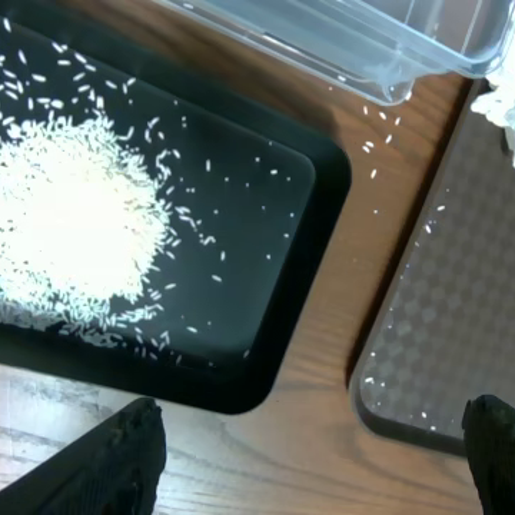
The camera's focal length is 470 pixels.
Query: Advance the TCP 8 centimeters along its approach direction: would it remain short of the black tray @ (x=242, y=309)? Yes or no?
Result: Yes
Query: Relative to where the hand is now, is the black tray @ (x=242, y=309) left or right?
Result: Left
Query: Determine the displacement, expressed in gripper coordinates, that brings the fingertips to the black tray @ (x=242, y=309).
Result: 4.7 centimeters left, 10.3 centimeters down, 20.5 centimeters forward
